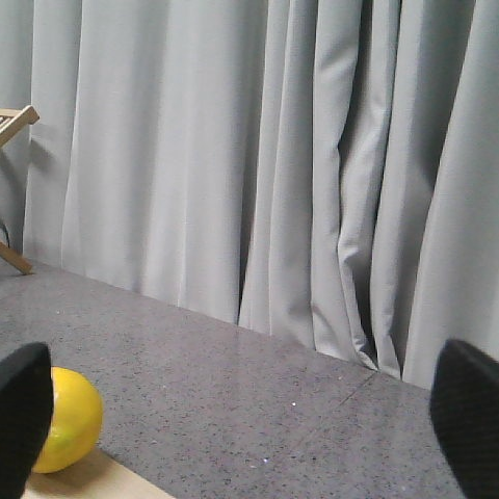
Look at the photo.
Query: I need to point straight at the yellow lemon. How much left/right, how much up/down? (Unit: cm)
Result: 10.8 cm left and 15.0 cm down to line up with the yellow lemon.
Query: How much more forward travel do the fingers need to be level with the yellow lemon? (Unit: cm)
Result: Around 16.2 cm to go.
